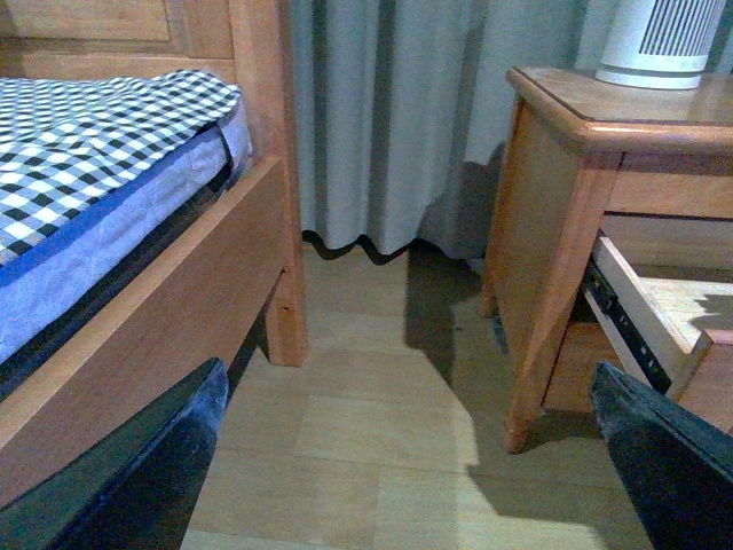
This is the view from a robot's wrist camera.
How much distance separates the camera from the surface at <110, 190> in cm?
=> Around 32.4 cm.
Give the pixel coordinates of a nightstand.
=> <550, 228>
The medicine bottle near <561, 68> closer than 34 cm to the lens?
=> I don't see the medicine bottle anywhere in the frame.
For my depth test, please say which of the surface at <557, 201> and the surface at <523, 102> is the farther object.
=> The surface at <523, 102>.
